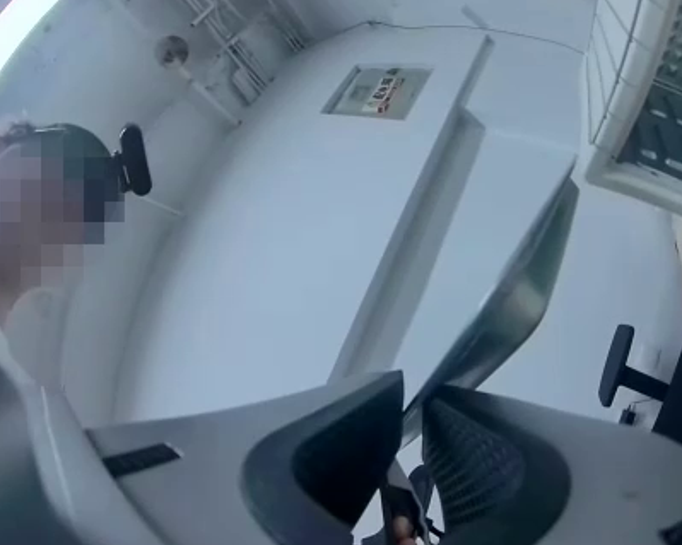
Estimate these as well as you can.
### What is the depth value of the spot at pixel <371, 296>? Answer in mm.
~1036 mm

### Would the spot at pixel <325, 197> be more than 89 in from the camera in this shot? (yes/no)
no

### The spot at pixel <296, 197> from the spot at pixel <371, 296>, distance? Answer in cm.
~64.2 cm

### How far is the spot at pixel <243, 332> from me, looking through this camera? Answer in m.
~1.264 m

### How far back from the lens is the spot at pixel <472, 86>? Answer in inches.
~40.3 in

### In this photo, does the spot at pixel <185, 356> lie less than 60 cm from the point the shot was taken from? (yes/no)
no

